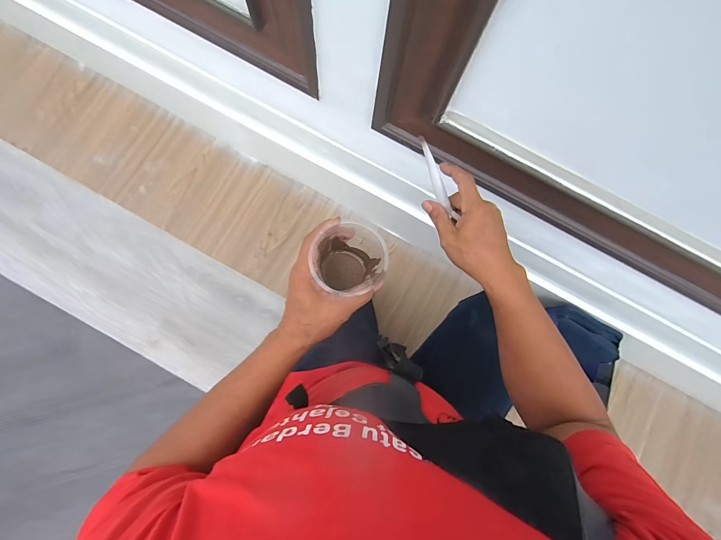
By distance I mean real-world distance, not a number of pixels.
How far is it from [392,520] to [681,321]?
74.9cm

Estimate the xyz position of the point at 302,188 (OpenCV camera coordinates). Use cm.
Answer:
(-16.8, -23.5, 95.4)

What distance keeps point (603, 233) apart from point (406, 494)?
508mm

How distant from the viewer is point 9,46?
0.957 metres

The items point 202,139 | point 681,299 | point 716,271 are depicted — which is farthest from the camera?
point 202,139

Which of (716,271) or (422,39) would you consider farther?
(716,271)

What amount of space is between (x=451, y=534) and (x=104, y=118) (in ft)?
4.061

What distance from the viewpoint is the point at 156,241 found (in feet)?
2.974

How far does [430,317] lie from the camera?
92.2 cm

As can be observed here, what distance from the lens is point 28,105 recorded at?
0.945 m

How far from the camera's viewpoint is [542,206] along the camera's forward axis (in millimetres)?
531

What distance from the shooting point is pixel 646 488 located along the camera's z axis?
297 millimetres

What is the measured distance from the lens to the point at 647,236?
1.539 ft

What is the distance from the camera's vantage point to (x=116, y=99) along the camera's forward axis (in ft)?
3.123

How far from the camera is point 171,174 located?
940 millimetres

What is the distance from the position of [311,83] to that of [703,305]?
743 mm

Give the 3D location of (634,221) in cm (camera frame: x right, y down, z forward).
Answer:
(37.3, -6.6, 45.2)

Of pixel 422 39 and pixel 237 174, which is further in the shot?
pixel 237 174

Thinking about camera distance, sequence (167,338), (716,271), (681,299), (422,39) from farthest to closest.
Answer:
(167,338) > (681,299) > (716,271) > (422,39)

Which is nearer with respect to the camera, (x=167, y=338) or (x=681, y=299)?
(x=681, y=299)

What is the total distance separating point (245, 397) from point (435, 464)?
21.1 centimetres

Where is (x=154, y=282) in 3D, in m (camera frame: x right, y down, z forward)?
(-0.552, 0.033, 0.891)

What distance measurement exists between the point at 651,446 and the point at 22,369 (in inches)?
66.46
